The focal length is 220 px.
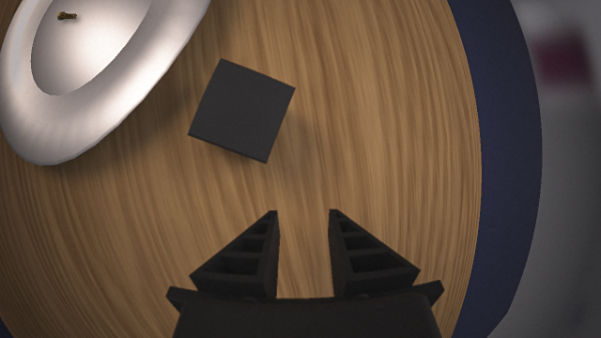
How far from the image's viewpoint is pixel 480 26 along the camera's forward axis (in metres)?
1.261

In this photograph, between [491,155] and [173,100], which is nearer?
[173,100]

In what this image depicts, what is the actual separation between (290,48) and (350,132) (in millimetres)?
79

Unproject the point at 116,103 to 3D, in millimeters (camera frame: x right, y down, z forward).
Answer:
(-116, -41, 101)

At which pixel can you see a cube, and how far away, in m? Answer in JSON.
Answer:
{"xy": [241, 111], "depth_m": 0.101}

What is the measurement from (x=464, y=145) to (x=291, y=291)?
24.5cm

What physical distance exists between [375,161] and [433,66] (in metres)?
0.132

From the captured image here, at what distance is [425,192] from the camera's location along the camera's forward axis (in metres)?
0.195

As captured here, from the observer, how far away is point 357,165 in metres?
0.169

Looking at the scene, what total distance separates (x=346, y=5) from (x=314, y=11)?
0.116ft

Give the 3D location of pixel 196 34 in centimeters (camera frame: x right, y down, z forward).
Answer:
(-7.4, -9.7, 12.5)

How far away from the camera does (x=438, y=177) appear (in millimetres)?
199

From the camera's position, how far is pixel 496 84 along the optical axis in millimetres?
1347

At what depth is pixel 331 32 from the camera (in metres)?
0.153

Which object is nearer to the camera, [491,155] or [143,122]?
[143,122]

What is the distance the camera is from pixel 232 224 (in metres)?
0.146

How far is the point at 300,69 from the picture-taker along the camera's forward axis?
0.489ft

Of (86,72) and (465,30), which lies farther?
(465,30)
